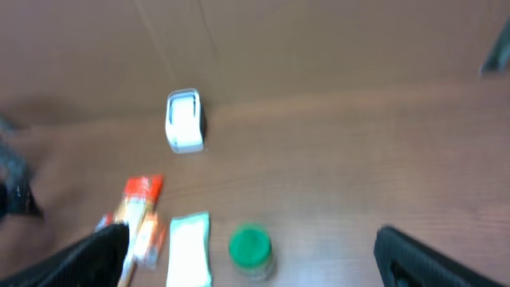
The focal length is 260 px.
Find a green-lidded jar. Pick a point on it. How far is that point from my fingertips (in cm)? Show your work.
Where the fingertips would meet: pixel (252, 237), depth ≈ 9.5 cm
Green-lidded jar: pixel (250, 246), depth ≈ 39.4 cm
Forward = object depth - fingertip depth = 39.4 - 9.5 = 29.9 cm
Right of the fingertips ≈ -0.3 cm
Down from the fingertips ≈ 12.4 cm
Total distance = √(forward² + right² + down²) = √(29.9² + (-0.3)² + 12.4²) = 32.4 cm
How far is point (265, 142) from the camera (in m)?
0.646
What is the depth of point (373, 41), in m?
0.608
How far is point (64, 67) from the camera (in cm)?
71.7
